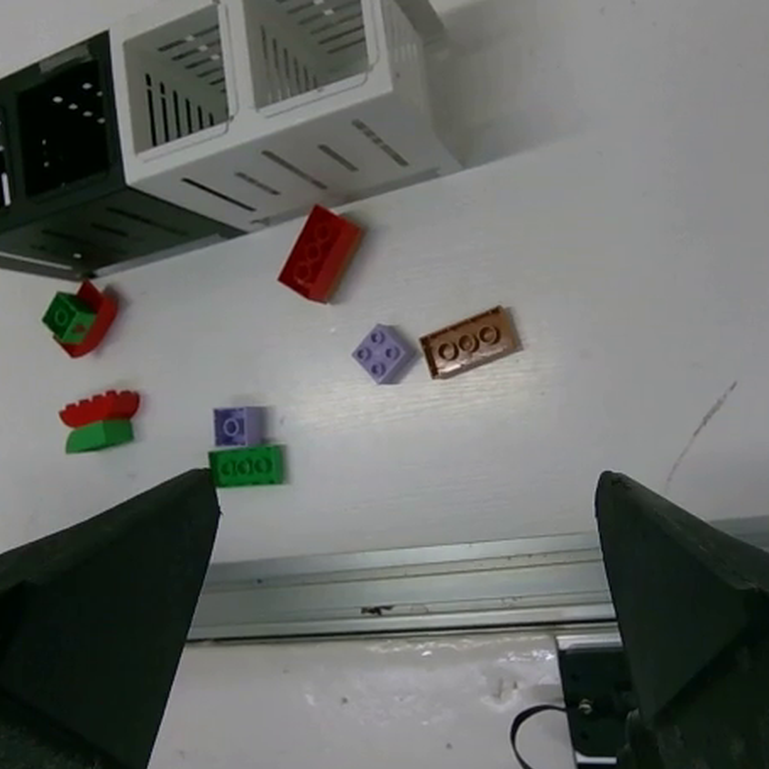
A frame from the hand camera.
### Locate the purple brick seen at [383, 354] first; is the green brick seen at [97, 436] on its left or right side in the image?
left

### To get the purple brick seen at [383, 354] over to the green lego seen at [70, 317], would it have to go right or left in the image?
left

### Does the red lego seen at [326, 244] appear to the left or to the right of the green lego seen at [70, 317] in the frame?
right

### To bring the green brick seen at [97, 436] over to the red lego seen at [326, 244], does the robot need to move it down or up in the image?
up

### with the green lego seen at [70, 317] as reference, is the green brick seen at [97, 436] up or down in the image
down

